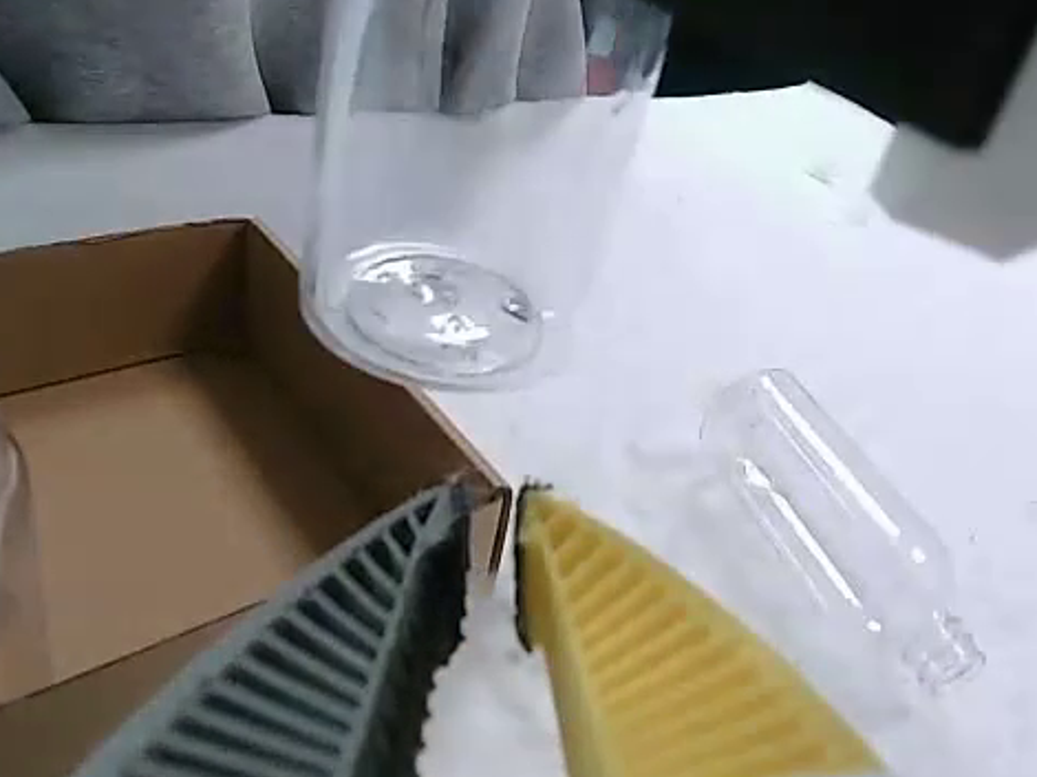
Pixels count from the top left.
Would a gripper nudging the cardboard box at pixel [204, 446] straight to the image's closest side edge push it right or left? left
Is the bottle at pixel [857, 550] less or more of a hazard to an arm working on the right side of the view than to one on the left? more
